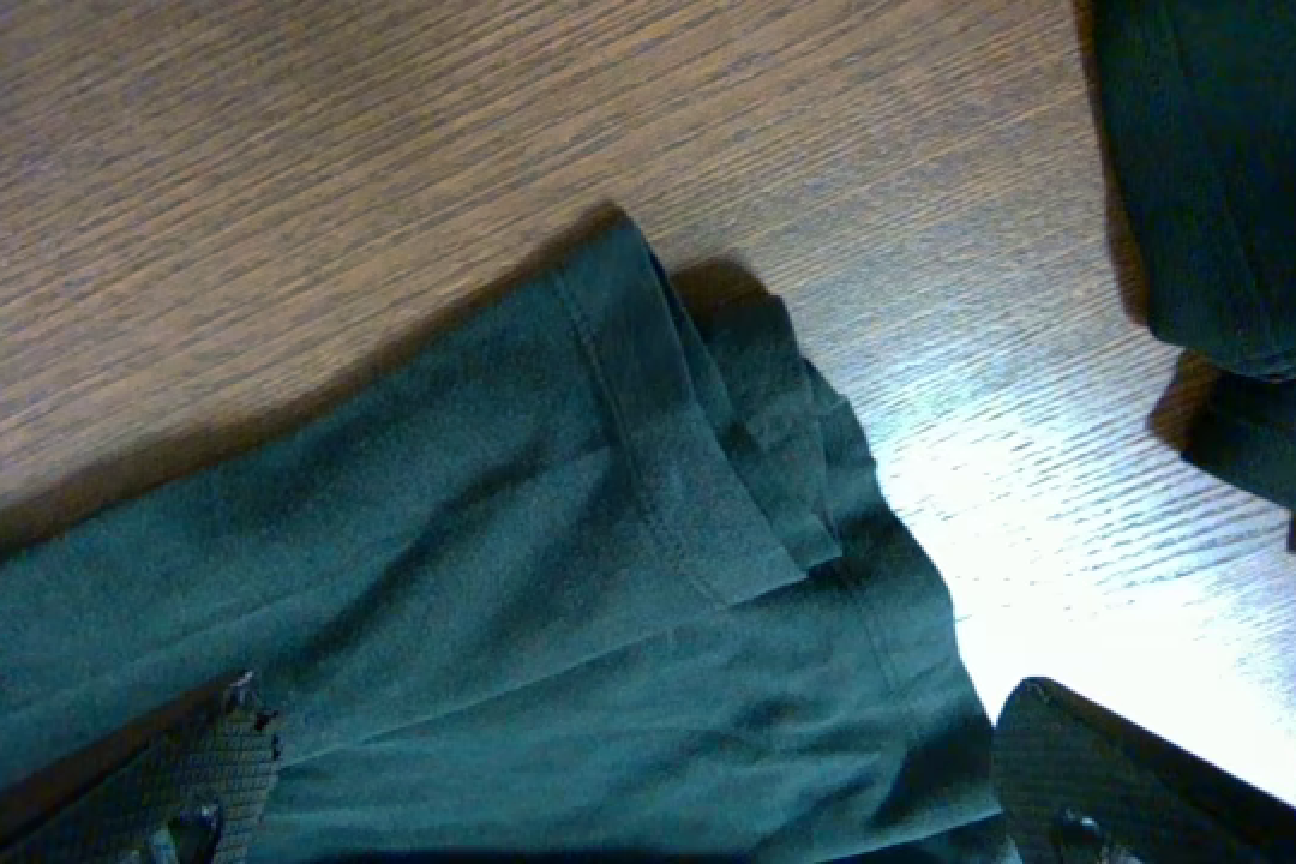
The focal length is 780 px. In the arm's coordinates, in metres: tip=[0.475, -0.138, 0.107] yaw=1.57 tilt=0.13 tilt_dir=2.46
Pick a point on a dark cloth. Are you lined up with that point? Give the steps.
Dark cloth: pixel (562, 579)
Going straight down, the gripper lands at: (601, 442)
Error right in the picture ~ -0.010 m
Error up in the picture ~ -0.038 m
Picture right, in the arm's axes = (cos(yaw), sin(yaw)) = (cos(1.57), sin(1.57)) = (0.001, 1.000)
Picture up, in the arm's axes = (-sin(yaw), cos(yaw)) = (-1.000, 0.001)
Move = error right * picture right + error up * picture up = -0.010 * (0.001, 1.000) + (-0.038) * (-1.000, 0.001) = (0.038, -0.010) m
Target = tip + move = (0.475, -0.138) + (0.038, -0.010) = (0.513, -0.148) m
Length of the move = sqrt(0.038**2 + (-0.010)**2) = 0.039 m
Lined up (within 0.02 m)? 0.039 >= 0.02, so no
